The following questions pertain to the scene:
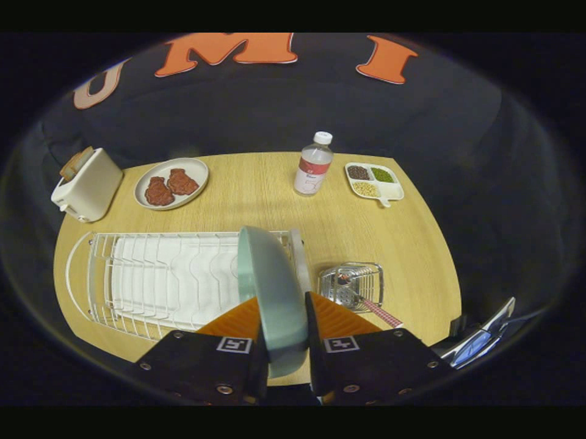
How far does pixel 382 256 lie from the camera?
39.0 cm

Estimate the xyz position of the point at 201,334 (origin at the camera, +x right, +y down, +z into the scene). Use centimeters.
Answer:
(-4.2, 6.1, 7.1)

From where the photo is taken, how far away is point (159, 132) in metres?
0.423

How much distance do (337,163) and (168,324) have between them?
0.591m

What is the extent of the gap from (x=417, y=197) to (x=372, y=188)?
16.4cm

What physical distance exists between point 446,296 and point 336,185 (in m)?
0.432

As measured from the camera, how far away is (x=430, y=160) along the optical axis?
2.061ft

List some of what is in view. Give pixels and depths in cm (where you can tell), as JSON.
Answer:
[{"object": "pale green round ceramic plate", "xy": [271, 286]}, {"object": "white wire dish rack", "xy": [161, 280]}, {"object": "wooden desk", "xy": [253, 189], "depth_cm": 44.4}, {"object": "small perforated metal basket", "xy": [354, 281], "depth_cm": 33.2}, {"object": "spoon", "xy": [368, 305], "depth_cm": 27.1}]

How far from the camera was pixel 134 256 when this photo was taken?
312mm

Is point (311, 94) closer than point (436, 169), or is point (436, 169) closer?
point (311, 94)

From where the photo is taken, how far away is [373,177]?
1.620 ft

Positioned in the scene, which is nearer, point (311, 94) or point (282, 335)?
point (282, 335)

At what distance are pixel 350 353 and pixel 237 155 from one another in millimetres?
540

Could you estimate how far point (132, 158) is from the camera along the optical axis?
470mm

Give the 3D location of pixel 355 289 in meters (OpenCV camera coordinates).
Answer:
(0.115, 0.145, 0.330)

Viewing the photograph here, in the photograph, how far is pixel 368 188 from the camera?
474 mm

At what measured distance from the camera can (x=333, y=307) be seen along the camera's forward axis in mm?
112
